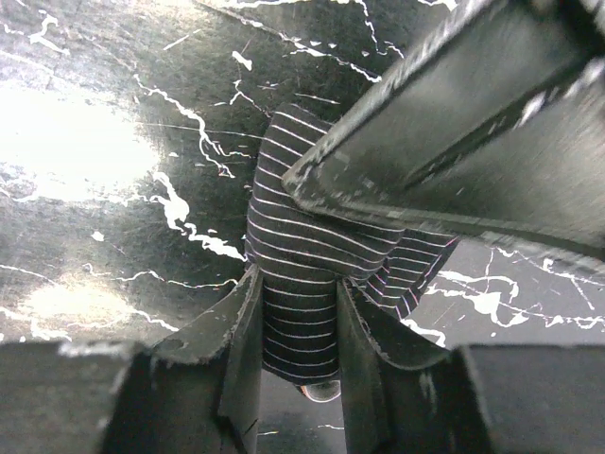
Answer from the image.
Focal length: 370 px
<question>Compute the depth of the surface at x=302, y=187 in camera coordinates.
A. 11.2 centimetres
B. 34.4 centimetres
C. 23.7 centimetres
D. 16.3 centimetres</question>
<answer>A</answer>
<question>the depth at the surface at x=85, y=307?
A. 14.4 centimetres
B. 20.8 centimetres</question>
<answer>A</answer>
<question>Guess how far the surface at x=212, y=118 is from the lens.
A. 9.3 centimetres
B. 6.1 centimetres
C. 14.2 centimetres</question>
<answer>C</answer>
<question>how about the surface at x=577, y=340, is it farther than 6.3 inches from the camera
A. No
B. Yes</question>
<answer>B</answer>
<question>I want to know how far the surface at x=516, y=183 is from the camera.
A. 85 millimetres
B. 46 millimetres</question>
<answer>A</answer>
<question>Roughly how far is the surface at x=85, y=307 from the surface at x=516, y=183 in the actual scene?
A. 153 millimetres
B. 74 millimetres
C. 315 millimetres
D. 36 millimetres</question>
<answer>A</answer>
